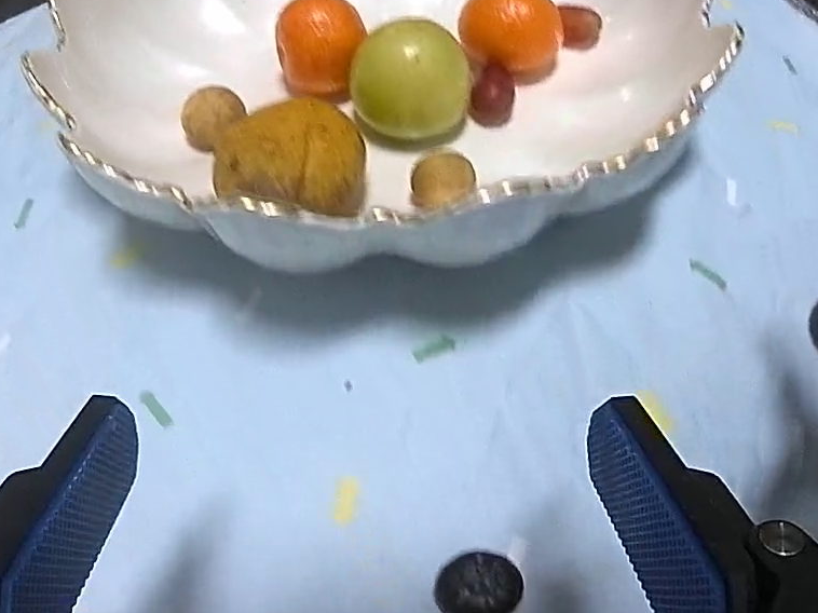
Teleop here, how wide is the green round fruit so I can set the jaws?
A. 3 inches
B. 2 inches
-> B
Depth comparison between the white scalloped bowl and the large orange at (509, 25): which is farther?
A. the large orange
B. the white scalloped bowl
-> B
